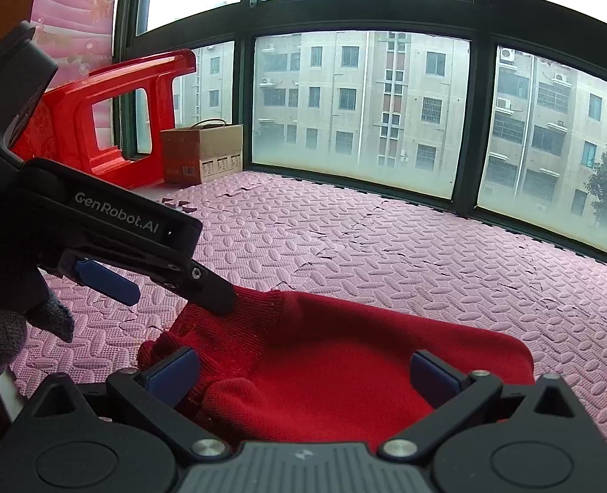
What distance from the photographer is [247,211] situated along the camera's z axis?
1.850 feet

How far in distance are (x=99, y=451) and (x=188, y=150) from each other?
0.78 m

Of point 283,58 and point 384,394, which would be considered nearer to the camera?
point 384,394

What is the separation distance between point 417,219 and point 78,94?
29.03 inches

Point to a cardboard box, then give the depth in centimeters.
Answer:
(201, 152), 73.1 centimeters

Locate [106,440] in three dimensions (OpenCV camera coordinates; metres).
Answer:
(-0.039, 0.037, 0.047)

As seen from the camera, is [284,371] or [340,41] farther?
[340,41]

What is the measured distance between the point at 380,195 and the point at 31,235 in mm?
685

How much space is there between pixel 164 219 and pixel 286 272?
0.869 feet

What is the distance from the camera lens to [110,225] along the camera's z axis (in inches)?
3.96

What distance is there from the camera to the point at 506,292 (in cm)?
35.4

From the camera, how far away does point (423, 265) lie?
16.03 inches

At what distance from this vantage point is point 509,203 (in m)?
0.62

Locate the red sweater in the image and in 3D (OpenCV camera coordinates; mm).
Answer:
(348, 365), at (26, 67, 175)

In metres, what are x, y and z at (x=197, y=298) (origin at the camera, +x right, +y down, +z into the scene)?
(-0.052, 0.025, 0.152)

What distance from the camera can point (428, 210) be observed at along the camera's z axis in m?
0.64

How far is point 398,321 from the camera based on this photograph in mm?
191

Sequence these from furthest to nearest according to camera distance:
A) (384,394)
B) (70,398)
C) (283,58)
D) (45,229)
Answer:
(283,58) > (384,394) > (45,229) > (70,398)

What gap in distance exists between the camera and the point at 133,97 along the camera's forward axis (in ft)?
3.53
